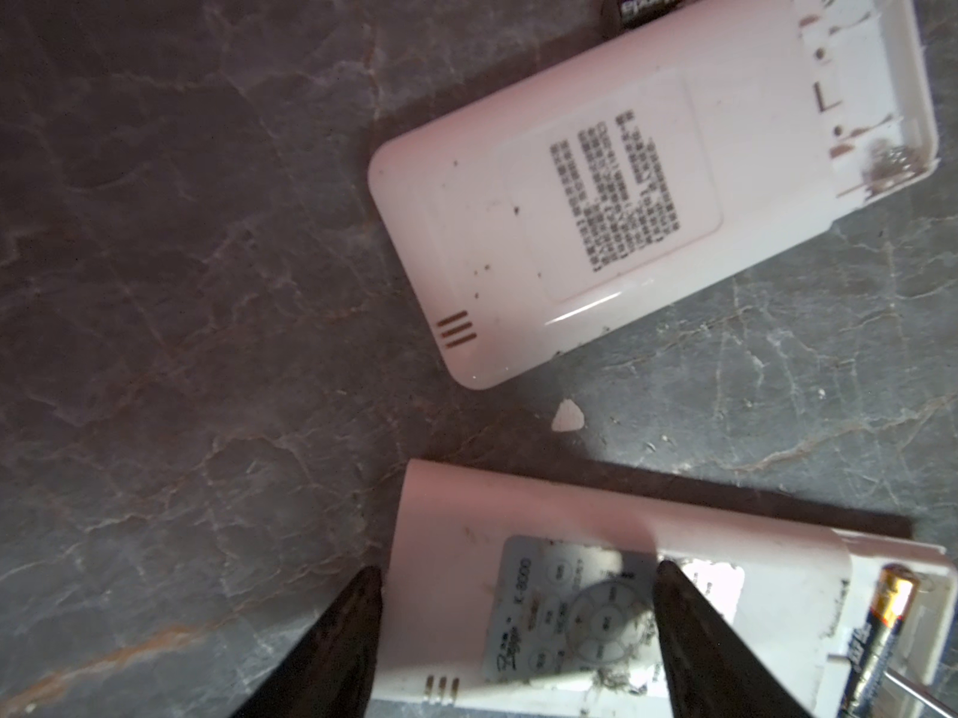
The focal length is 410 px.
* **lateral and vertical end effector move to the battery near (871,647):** right 10 cm, down 3 cm
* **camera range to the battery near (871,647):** 11 cm
